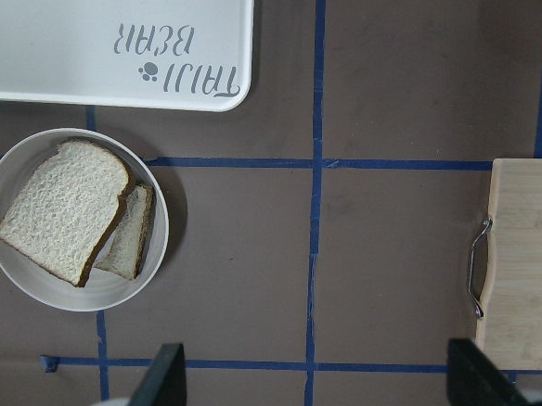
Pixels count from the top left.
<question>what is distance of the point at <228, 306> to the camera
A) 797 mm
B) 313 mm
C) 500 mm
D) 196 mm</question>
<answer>C)</answer>
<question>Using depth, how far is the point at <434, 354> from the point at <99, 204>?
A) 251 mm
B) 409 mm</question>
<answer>B)</answer>
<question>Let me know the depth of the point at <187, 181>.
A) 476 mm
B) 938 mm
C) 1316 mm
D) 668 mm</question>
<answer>A)</answer>
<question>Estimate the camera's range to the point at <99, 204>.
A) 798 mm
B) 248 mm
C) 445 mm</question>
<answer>C)</answer>
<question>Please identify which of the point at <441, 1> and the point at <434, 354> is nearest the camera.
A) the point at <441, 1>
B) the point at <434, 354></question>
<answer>A)</answer>
